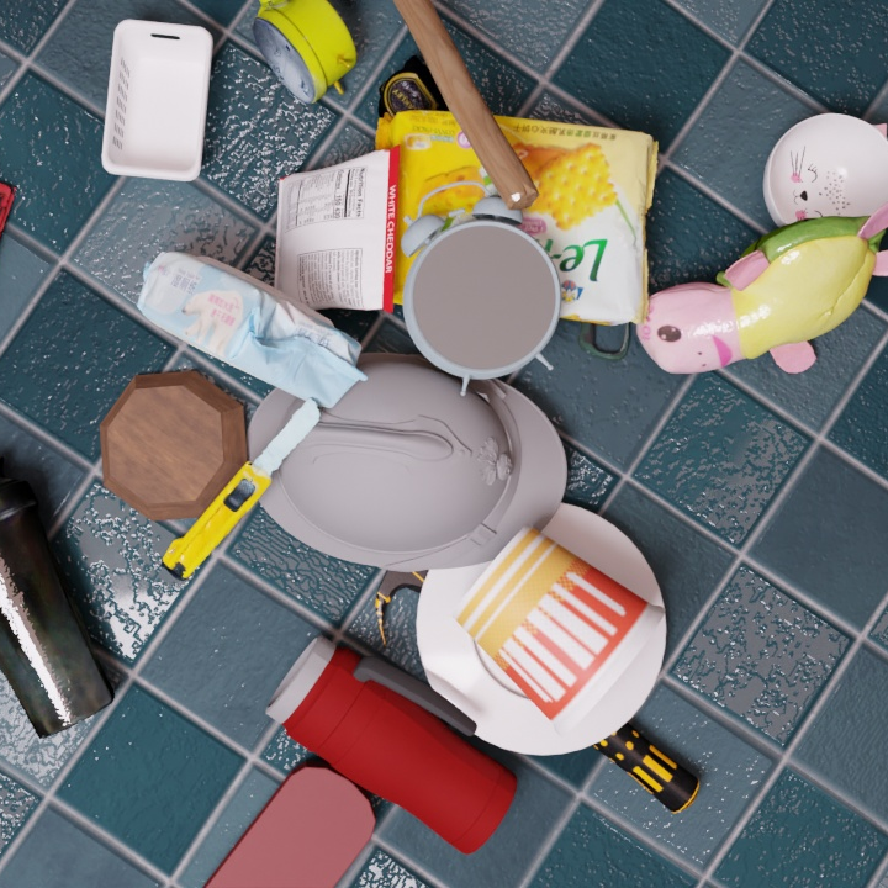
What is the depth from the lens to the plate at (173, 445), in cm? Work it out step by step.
Opposite edges: (173, 371), (173, 520)
Real size across the line of sight ~ 12.4 cm
Apparent size = 520 - 371 = 149 px
Focal length ~ 1130 px
Distance = focal length * real size / apparent size = 1130 * 12.4 / 149 = 94.0 cm
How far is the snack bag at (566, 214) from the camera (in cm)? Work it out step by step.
Opposite edges: (374, 147), (658, 147)
Real size across the line of sight ~ 23.5 cm
Apparent size = 658 - 374 = 284 px
Distance = focal length * real size / apparent size = 1130 * 23.5 / 284 = 93.5 cm
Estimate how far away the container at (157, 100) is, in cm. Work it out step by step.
Opposite edges: (165, 22), (149, 177)
Real size across the line of sight ~ 13.1 cm
Apparent size = sqrt((165 - 149)**2 + (177 - 22)**2) = 156 px
Distance = focal length * real size / apparent size = 1130 * 13.1 / 156 = 94.9 cm
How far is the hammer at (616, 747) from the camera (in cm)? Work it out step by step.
Opposite edges: (376, 592), (698, 784)
Real size across the line of sight ~ 31.5 cm
Apparent size = sqrt((698 - 376)**2 + (784 - 592)**2) = 375 px
Distance = focal length * real size / apparent size = 1130 * 31.5 / 375 = 94.9 cm
